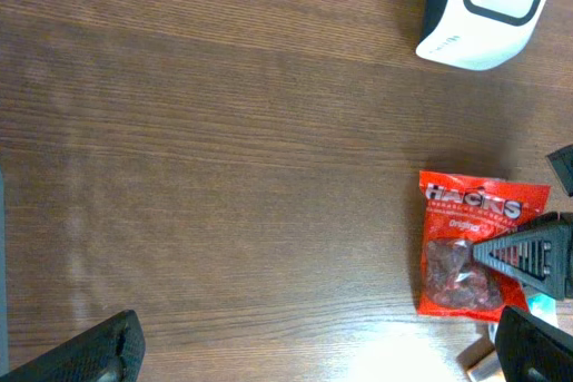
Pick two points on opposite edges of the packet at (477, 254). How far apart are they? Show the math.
True span ~ 14.4 cm
Opposite edges: (471, 316), (485, 178)
Span in pixels = sqrt((485 - 471)**2 + (316 - 178)**2) = 139 px
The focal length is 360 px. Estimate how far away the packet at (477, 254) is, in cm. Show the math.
Depth = focal length * true span / span in pixels = 360 * 14.4 / 139 = 37.3 cm
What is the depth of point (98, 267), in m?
0.314
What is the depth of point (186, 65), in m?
0.313
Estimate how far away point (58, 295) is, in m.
0.309
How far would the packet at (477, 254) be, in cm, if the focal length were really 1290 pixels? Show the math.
Depth = focal length * true span / span in pixels = 1290 * 14.4 / 139 = 133.6 cm
